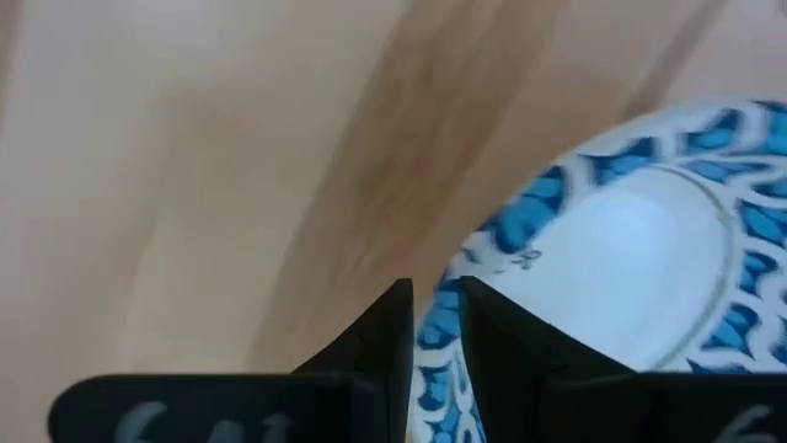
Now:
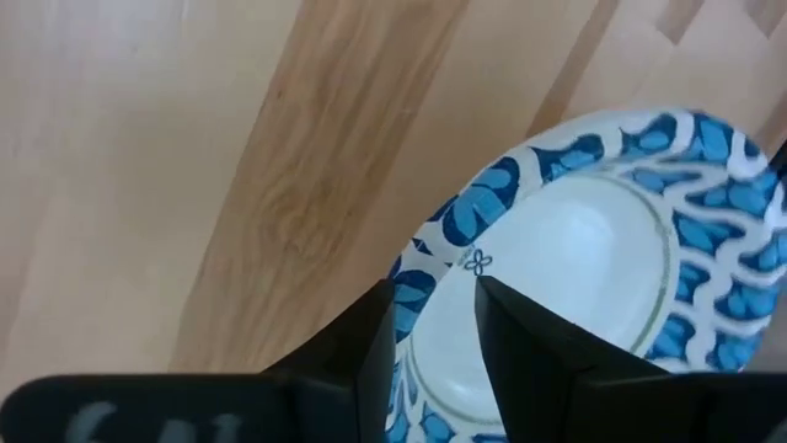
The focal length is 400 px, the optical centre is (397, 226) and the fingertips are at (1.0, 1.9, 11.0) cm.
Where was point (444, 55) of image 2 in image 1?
[544, 44]
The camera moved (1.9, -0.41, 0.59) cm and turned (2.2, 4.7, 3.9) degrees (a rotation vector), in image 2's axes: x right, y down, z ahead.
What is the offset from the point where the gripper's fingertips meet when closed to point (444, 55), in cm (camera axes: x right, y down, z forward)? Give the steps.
In image 1: (544, 44)
Lens distortion: small
With the camera's turn undone = (544, 44) rotated by (-2.2, -4.7, -3.9) degrees = (494, 58)
Disparity in x = 494 − 444 = 50 px
Pixels from centre = 494 − 397 = 97 px
Depth = (focal length × move right − pixels from centre × move ahead) / disparity = (400 × 1.9 − 97 × 0.59) / 50 = (760 − 57.23) / 50 = 702.77 / 50 = 14.1 cm
Right of the camera = (x − centre x) × depth / focal length = (444 − 397) × 14.1 / 400 = 1.7 cm
Down from the camera = (y − centre y) × depth / focal length = (55 − 226) × 14.1 / 400 = -6.0 cm
From the fingertips = (right, down, depth) − fingertips = (1.7, -6.0, 14.1) − (1.0, 1.9, 11.0) = (0.7, -7.9, 3.1) cm
Would closing now pinch that exact spot? no
